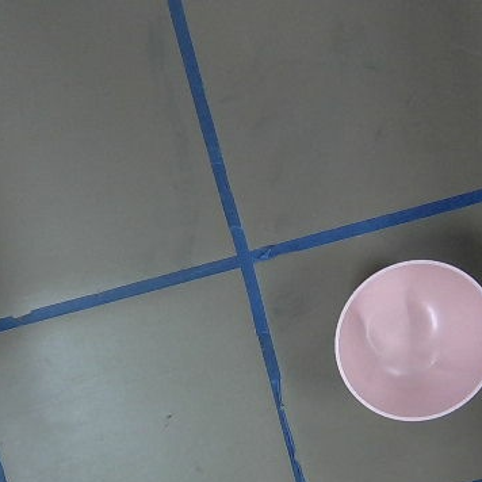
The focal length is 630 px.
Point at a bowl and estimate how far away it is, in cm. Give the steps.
Pixel: (416, 339)
Endpoints: (417, 260), (417, 420)
Span in pixels = 420 - 260 = 160 px
Physical span ≈ 12.1 cm
Distance from the camera = focal length * physical span / span in pixels = 630 * 12.1 / 160 = 47.6 cm
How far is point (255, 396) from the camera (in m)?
0.521
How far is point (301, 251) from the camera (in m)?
0.498
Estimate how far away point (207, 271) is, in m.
0.498
